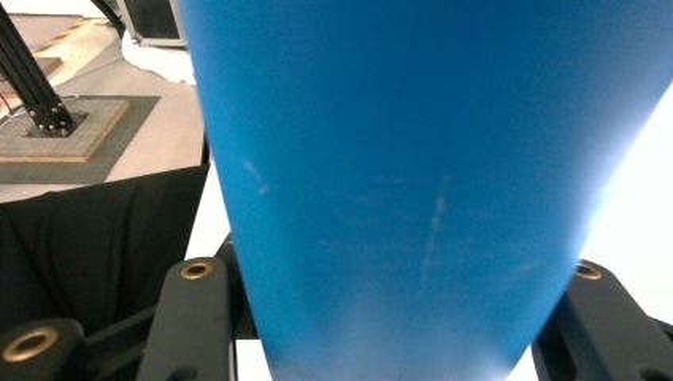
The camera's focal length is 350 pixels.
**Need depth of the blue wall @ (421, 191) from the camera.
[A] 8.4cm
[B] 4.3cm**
B

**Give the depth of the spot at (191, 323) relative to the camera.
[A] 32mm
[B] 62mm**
B

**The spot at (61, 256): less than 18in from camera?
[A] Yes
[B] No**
A

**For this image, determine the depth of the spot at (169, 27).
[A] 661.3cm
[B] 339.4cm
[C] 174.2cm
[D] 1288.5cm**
C

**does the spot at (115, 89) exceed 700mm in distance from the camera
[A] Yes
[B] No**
A

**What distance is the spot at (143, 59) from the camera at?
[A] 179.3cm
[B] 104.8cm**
A

